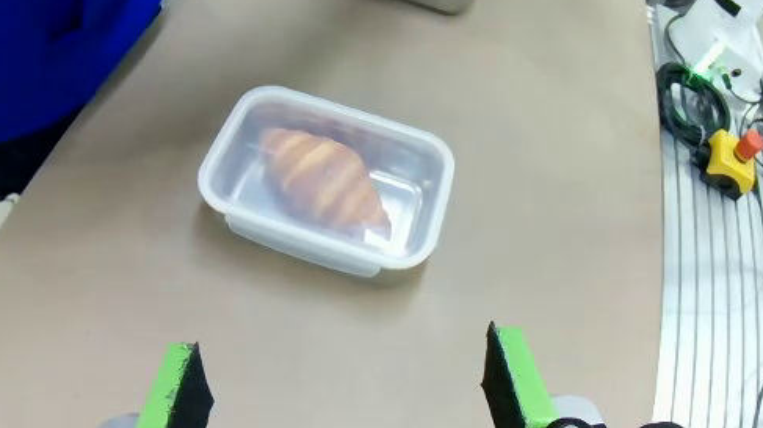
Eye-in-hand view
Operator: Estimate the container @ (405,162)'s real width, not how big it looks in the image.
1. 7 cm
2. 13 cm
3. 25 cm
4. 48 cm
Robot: 2. 13 cm
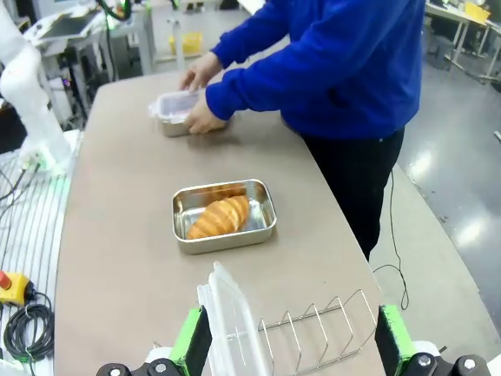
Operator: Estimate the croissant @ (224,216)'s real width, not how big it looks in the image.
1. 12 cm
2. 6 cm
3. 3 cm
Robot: 2. 6 cm
